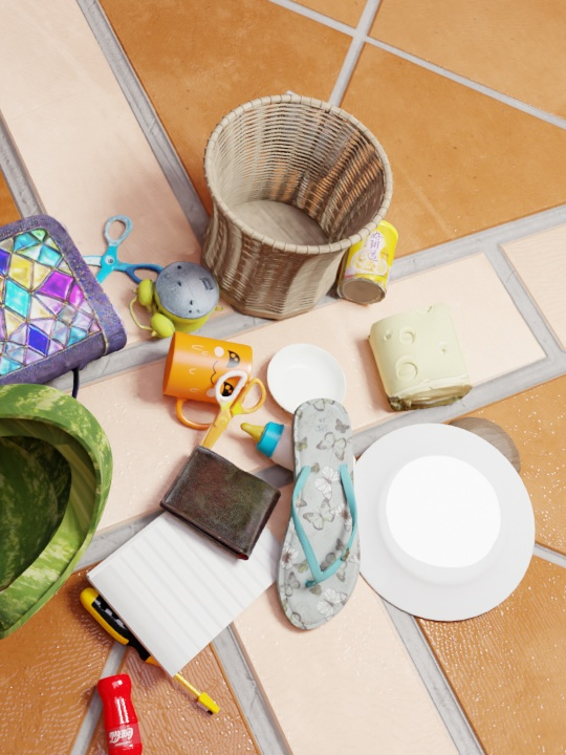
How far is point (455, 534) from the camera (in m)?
1.164
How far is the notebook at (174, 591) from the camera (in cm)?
109.2
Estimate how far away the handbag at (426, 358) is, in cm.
124.5
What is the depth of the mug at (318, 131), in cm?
137.8
